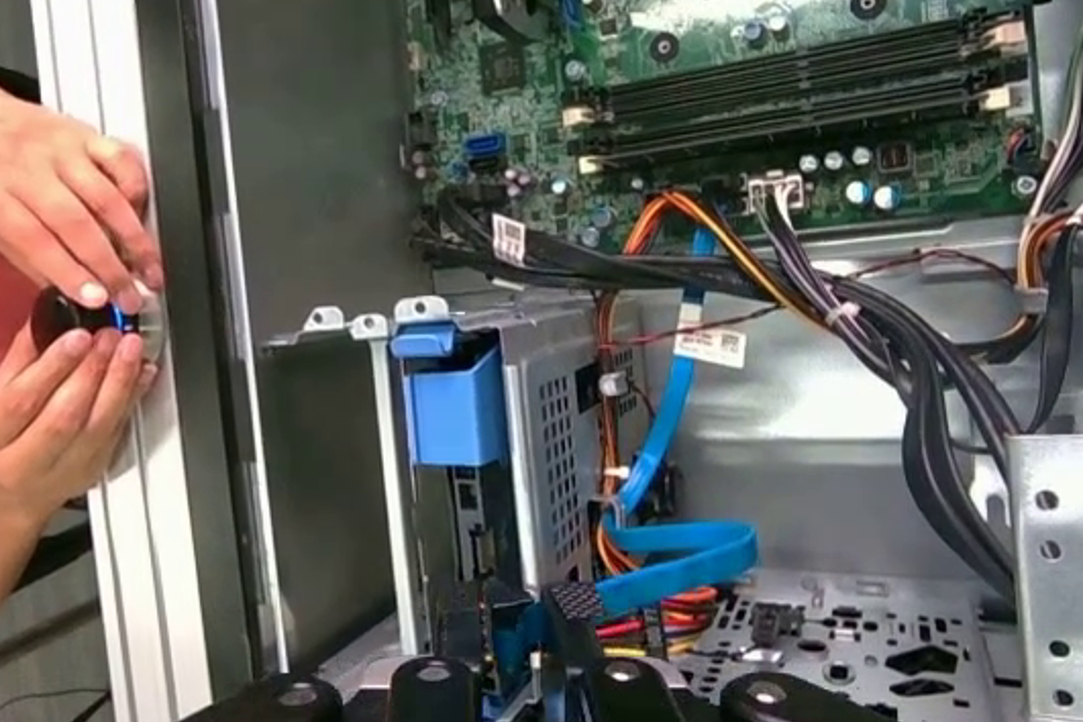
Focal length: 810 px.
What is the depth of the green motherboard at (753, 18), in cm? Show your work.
True size ≈ 24.6 cm
Endpoints: (407, 31), (1029, 9)
Apparent size = √((1029 - 407)² + (31 - 9)²) = 622 px
Depth = focal length × true size / apparent size = 810 × 24.6 / 622 = 32.0 cm
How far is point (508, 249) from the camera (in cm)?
29.5
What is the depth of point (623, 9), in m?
0.338
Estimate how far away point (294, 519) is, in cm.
26.5
